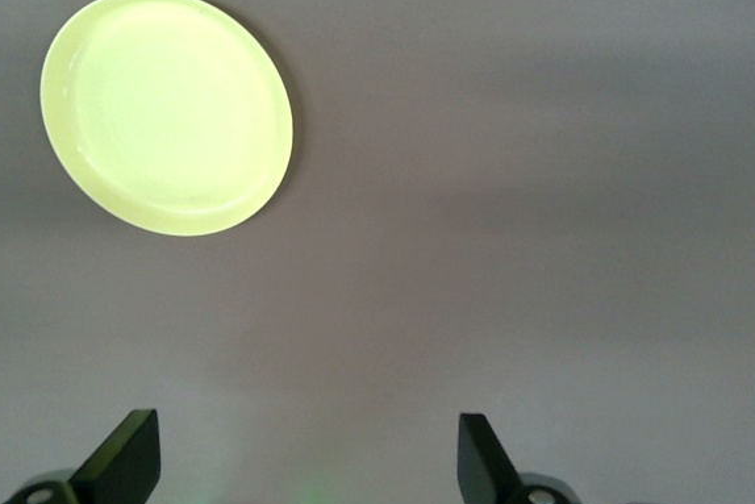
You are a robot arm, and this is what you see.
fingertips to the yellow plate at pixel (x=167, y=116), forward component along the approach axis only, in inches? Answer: Counting only the direction the gripper points, the yellow plate at pixel (x=167, y=116) is ahead of the jaw tips by 9.6 inches.
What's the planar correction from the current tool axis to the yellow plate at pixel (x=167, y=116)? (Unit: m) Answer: To center the yellow plate at pixel (x=167, y=116) on the tool axis, the gripper moves 0.125 metres to the left and 0.128 metres up.
